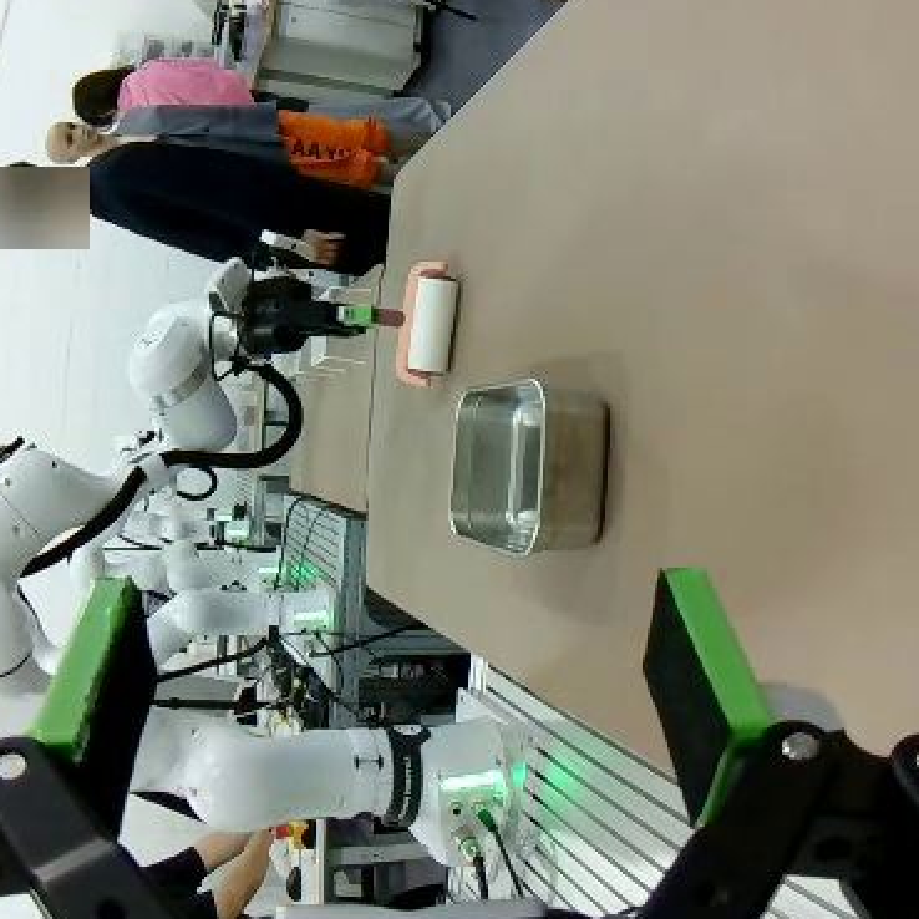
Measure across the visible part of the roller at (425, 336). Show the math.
True span ≈ 13.8 cm
Opposite edges: (418, 385), (437, 262)
Apparent span = √((437 − 418)² + (385 − 262)²) = 124 px
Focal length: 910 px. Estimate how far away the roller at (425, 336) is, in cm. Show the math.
Depth = focal length × true span / apparent span = 910 × 13.8 / 124 = 101.3 cm
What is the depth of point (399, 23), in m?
4.773
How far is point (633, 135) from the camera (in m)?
0.634
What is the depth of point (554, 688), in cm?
66.5
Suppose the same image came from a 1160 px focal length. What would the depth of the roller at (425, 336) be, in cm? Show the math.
Depth = focal length × true span / apparent span = 1160 × 13.8 / 124 = 129.1 cm
